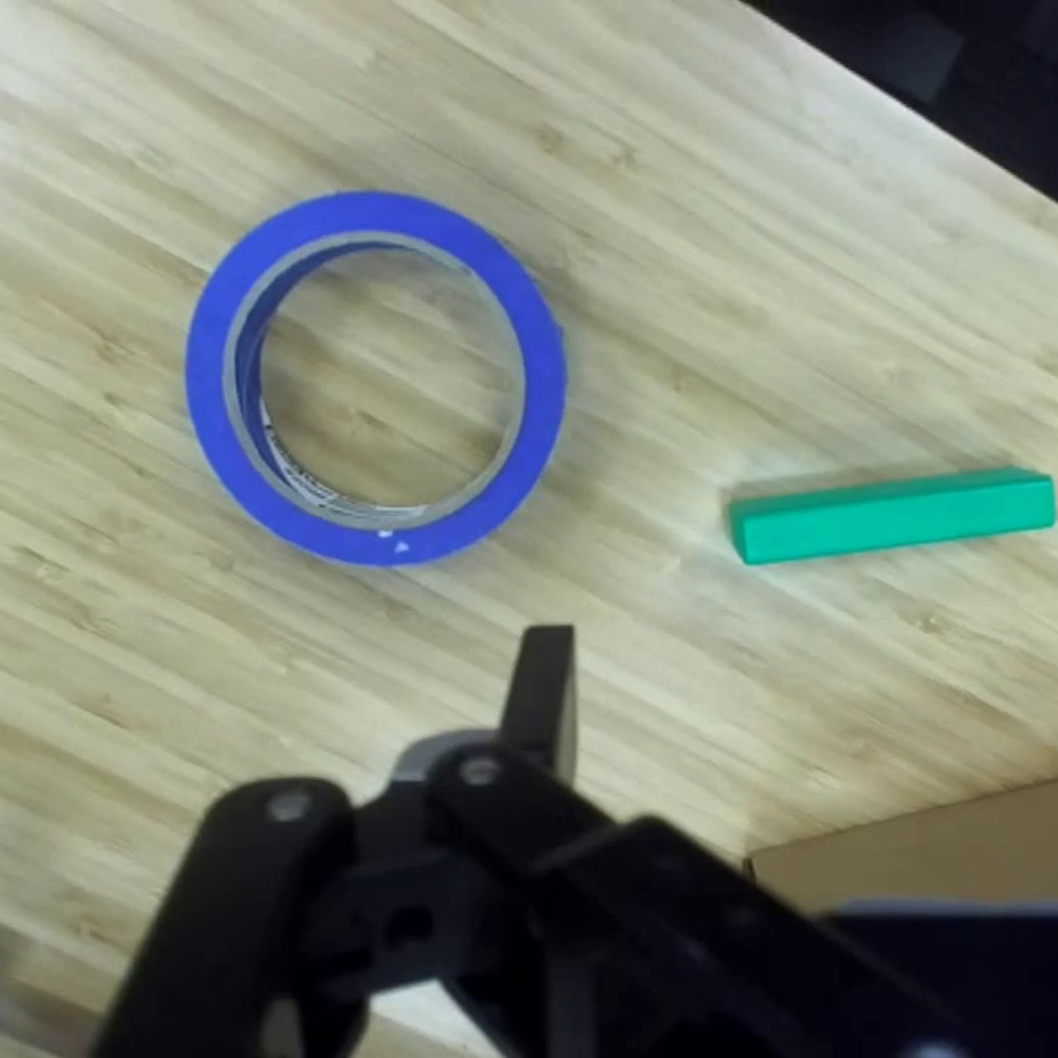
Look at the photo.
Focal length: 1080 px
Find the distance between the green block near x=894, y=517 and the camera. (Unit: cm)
30.6
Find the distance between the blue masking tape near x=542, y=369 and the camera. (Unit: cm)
29.7
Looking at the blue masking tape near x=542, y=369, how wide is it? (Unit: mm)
102
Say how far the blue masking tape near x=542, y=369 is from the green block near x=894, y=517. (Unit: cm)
10.7
